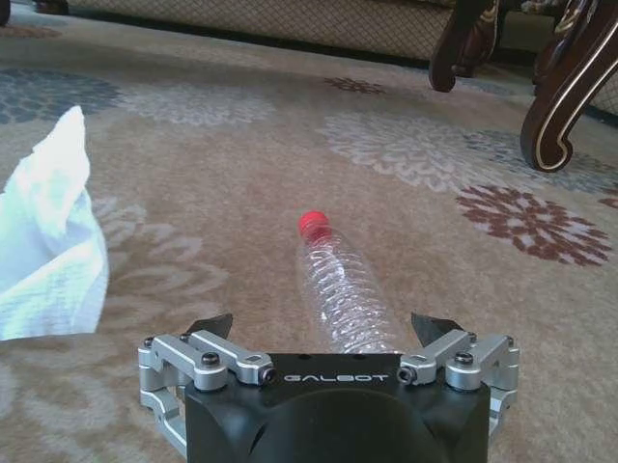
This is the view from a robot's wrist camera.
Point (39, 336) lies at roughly 276 mm from the camera.
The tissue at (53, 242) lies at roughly 296 mm from the camera.
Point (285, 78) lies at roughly 1141 mm from the camera.
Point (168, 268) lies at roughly 357 mm from the camera.
